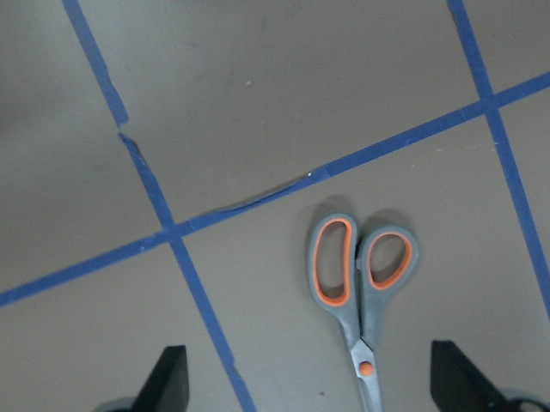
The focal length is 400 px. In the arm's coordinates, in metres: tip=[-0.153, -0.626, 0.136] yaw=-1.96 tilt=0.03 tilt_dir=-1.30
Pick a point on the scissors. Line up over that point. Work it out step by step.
Scissors: at (357, 308)
Going straight down, the gripper lands at: (291, 270)
Offset right in the image ≈ 0.048 m
Offset up in the image ≈ -0.028 m
Image right, in the arm's axes = (cos(yaw), sin(yaw)) = (cos(-1.96), sin(-1.96)) = (-0.379, -0.925)
Image up, in the arm's axes = (-sin(yaw), cos(yaw)) = (0.925, -0.379)
Move = offset right · image right + offset up · image up = 0.048 · (-0.379, -0.925) + (-0.028) · (0.925, -0.379) = (-0.044, -0.034) m
Goal = tip + move = (-0.153, -0.626) + (-0.044, -0.034) = (-0.197, -0.660) m
Length of the move = √((-0.044)² + (-0.034)²) = 0.056 m
Lined up before moving (within 0.02 m)? 0.056 ≥ 0.02, so no
